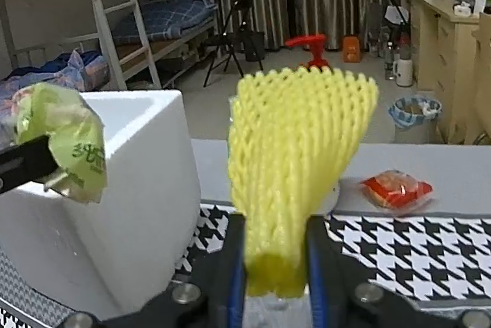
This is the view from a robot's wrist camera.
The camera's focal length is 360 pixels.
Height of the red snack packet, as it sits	2.7 cm
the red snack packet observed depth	39.4 cm
